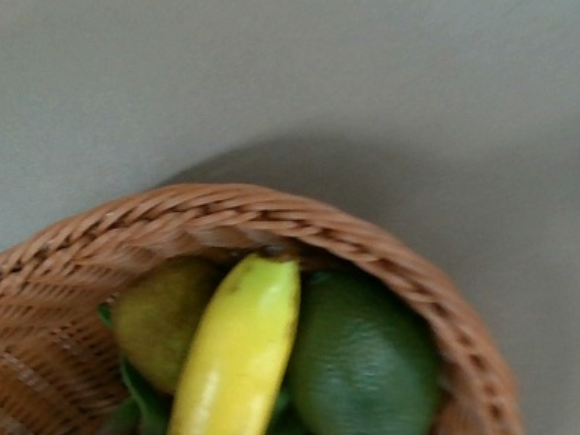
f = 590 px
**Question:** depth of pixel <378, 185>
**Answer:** 277 mm

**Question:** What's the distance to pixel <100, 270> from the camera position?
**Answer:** 261 mm

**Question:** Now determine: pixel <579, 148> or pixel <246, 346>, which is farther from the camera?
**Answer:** pixel <579, 148>

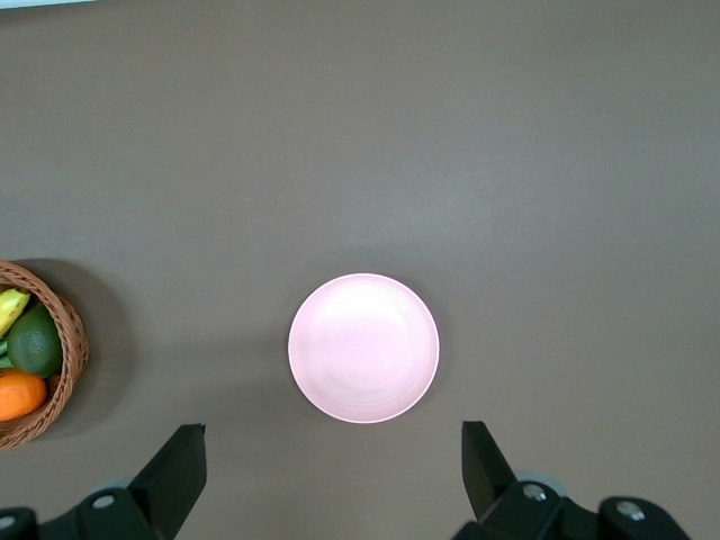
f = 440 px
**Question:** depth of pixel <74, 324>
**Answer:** 567 mm

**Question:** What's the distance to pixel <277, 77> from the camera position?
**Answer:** 588 mm

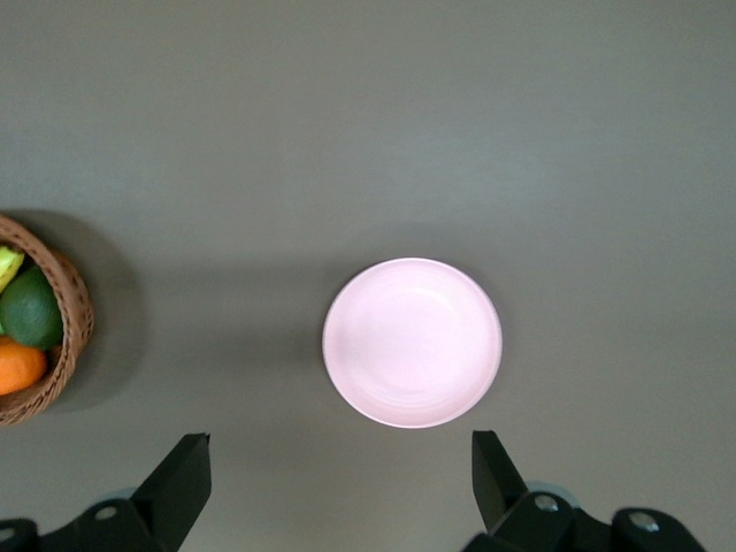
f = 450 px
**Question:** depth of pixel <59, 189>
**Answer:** 513 mm

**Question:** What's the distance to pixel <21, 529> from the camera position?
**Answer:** 96 mm

